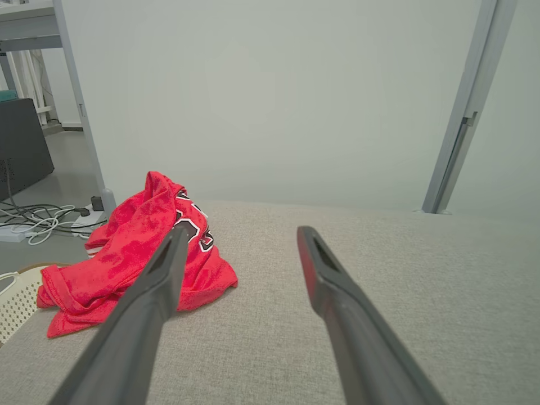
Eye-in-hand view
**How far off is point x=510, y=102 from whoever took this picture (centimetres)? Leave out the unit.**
66.9

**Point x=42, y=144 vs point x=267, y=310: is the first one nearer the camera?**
No

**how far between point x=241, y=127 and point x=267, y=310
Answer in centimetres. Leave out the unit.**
56.9

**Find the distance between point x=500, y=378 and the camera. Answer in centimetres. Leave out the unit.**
22.0

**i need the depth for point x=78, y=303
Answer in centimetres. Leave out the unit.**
26.0

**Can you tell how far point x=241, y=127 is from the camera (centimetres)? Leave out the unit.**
74.7

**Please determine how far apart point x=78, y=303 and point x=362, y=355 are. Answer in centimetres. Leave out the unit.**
30.2

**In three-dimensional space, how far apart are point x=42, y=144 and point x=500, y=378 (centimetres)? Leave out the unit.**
204.3

